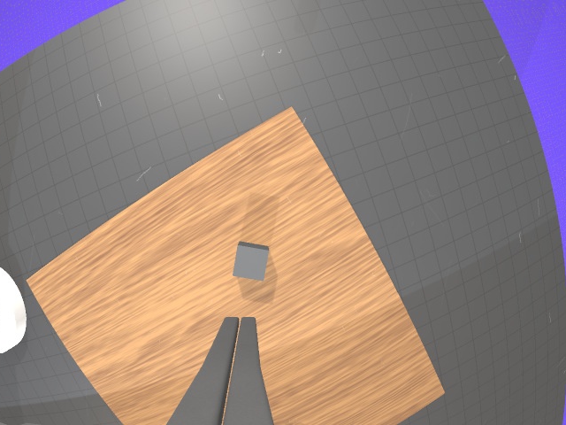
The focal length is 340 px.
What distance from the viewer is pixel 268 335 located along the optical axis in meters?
0.267

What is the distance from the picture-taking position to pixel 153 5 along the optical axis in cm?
24.9

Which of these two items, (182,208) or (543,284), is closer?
(182,208)

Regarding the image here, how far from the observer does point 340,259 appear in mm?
268

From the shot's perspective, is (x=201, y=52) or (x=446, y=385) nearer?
(x=201, y=52)

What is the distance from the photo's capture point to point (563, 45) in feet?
4.091

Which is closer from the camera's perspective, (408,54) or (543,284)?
(408,54)

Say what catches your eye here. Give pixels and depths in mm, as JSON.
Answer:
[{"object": "cube", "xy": [250, 260], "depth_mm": 241}]

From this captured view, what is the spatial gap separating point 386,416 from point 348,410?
0.041 meters

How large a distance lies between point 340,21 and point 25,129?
11.75 inches

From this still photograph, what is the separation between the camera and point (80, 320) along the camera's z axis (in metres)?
0.255

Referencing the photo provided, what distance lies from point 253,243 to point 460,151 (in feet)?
0.641

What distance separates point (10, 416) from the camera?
0.831 ft

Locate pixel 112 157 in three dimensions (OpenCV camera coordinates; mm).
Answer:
(-138, -45, 253)

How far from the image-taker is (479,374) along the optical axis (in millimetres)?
286

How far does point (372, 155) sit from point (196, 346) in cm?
21.2

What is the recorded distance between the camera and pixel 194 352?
0.864ft

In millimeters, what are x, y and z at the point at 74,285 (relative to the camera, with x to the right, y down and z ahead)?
(-179, 63, 254)
